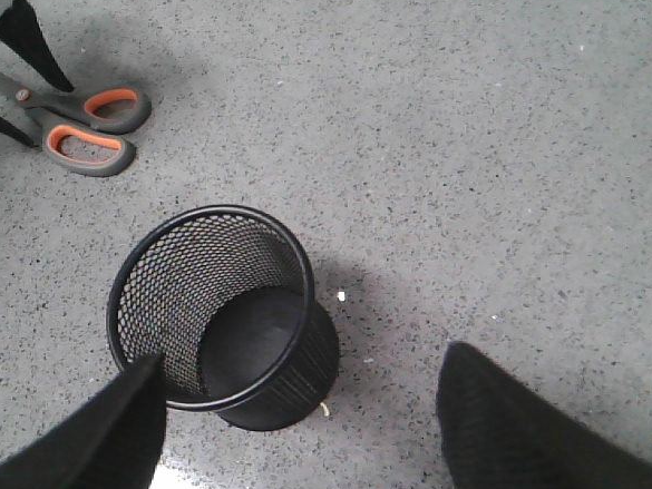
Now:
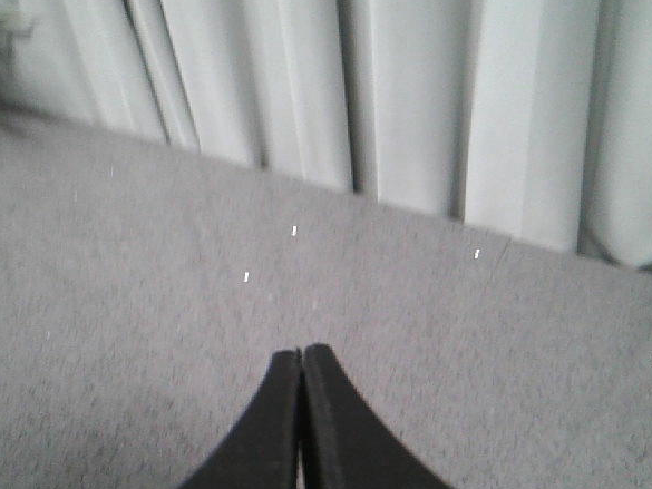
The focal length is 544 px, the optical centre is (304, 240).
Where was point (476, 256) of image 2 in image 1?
out of view
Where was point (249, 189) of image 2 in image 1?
out of view
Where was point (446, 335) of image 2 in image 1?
[430, 5]
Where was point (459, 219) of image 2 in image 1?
out of view
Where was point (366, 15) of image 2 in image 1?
out of view
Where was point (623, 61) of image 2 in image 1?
out of view
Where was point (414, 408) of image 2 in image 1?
[389, 101]
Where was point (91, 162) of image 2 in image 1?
out of view
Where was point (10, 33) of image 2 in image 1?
out of view
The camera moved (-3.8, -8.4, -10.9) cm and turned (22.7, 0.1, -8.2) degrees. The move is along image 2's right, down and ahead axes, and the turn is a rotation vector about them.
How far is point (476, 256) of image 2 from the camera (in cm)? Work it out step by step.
Match in image 1: out of view, so can't triangulate
Depth ≈ 62.1 cm
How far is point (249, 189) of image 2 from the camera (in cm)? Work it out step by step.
Match in image 1: out of view, so can't triangulate
Depth ≈ 77.7 cm
